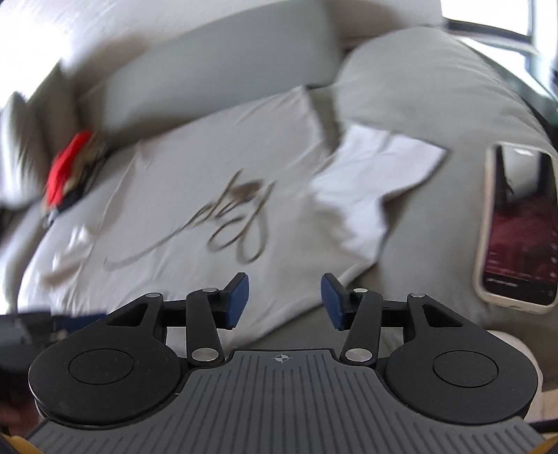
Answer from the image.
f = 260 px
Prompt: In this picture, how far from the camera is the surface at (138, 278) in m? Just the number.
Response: 0.298

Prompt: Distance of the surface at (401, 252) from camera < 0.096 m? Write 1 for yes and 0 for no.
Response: 0

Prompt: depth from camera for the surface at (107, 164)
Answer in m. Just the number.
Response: 0.665

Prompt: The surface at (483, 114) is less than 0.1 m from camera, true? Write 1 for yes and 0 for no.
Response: 0

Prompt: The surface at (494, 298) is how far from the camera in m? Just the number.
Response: 0.139

